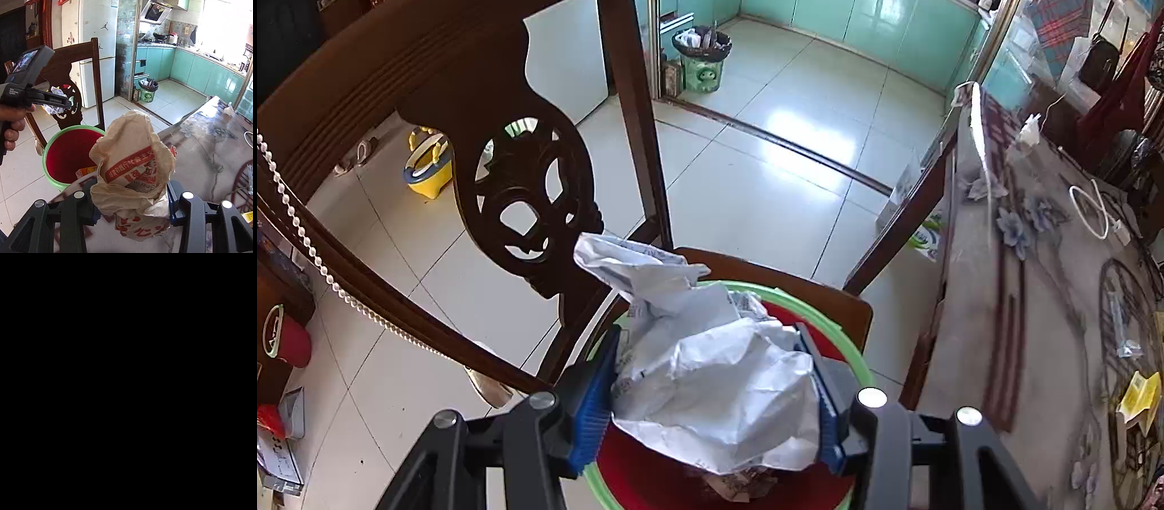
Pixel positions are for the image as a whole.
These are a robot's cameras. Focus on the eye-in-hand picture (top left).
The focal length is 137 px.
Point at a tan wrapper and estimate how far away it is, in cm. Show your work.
Position in the image: (132, 164)
Edges: (96, 177), (172, 175)
Size in pixels = √((172 - 96)² + (177 - 175)²) = 76 px
Real size ≈ 4.9 cm
Distance from the camera = focal length · real size / size in pixels = 137 · 4.9 / 76 = 8.8 cm
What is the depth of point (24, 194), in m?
0.81
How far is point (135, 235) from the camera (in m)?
0.08
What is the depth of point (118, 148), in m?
0.09
